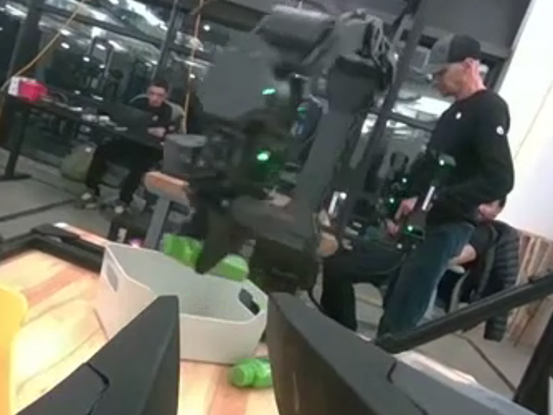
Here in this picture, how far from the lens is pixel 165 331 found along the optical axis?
0.273ft

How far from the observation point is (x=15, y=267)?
678 mm

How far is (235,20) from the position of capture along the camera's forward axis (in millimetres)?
4134

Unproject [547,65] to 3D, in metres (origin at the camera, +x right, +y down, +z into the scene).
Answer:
(1.749, -0.935, 3.879)

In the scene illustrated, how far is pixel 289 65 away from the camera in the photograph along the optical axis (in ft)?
1.68

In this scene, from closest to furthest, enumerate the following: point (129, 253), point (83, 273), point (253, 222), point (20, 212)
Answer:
point (253, 222), point (129, 253), point (83, 273), point (20, 212)

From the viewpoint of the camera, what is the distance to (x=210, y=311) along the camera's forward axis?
73.9cm

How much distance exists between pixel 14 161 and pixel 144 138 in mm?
1436

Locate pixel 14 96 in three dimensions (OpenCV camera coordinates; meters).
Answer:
(-2.228, -0.948, 4.242)

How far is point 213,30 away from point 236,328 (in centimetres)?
387.6

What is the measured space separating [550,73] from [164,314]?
14.034 feet

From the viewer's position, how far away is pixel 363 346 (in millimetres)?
84

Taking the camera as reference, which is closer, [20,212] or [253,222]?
[253,222]

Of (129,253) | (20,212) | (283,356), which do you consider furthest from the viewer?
(20,212)

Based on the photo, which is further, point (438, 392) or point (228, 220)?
point (228, 220)

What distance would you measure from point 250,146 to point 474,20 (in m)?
3.97

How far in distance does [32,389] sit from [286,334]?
0.43m

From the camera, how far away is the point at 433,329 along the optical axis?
0.77 m

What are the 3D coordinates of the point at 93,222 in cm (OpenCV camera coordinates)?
(-137.7, 11.2, 385.1)

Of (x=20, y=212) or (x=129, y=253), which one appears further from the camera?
(x=20, y=212)

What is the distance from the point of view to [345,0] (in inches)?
156.21

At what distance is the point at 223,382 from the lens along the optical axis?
58.9cm

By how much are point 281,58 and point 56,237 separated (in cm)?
50.0
